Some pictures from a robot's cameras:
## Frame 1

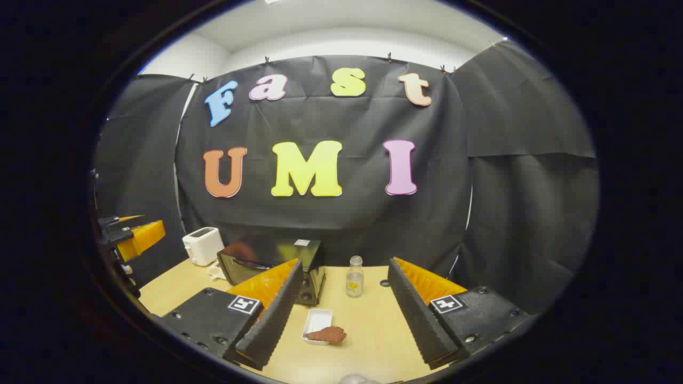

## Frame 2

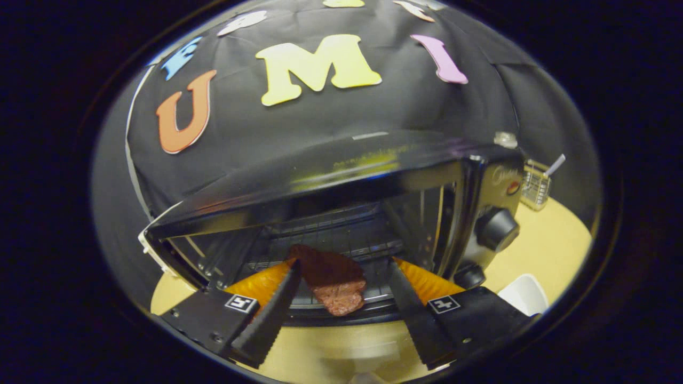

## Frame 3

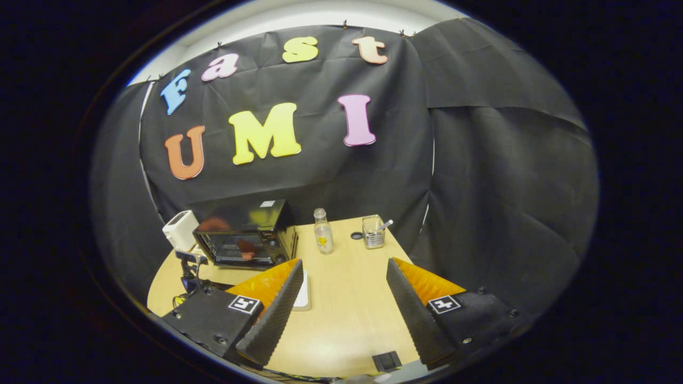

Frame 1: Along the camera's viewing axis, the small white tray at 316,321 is 36 cm out.
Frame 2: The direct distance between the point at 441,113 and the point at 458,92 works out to 16 cm.
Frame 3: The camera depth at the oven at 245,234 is 43 cm.
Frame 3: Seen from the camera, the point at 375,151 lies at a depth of 81 cm.
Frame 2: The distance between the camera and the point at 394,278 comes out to 12 cm.
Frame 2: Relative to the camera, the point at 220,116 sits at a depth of 36 cm.
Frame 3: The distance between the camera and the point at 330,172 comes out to 81 cm.
